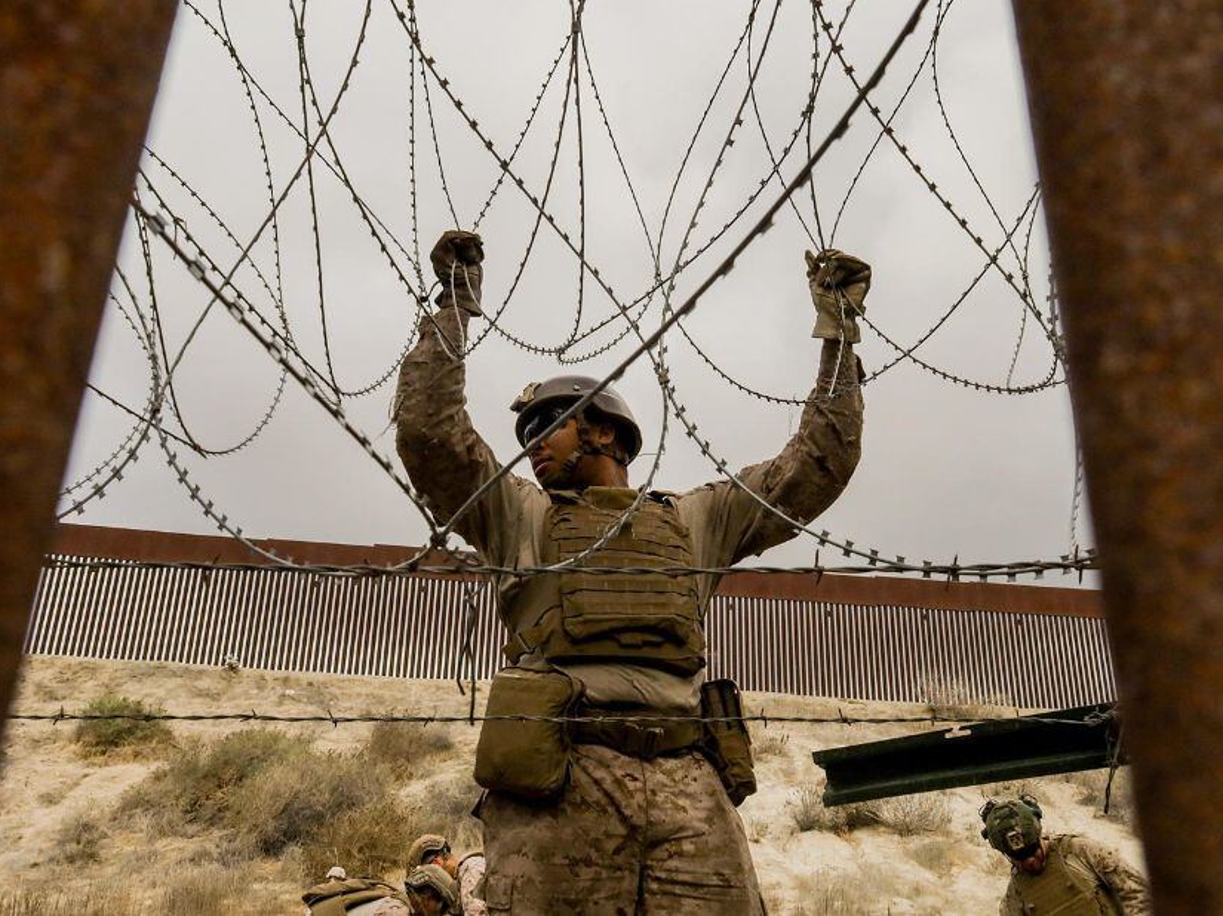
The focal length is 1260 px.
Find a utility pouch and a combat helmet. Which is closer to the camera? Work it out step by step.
Utility pouch: pixel (528, 738), depth ~ 219.0 cm
Combat helmet: pixel (569, 396), depth ~ 275.9 cm
Comparison: 219.0 < 275.9
Closer to the camera: utility pouch
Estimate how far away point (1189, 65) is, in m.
1.08
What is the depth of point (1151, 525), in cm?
105.0
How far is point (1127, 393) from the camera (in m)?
1.07
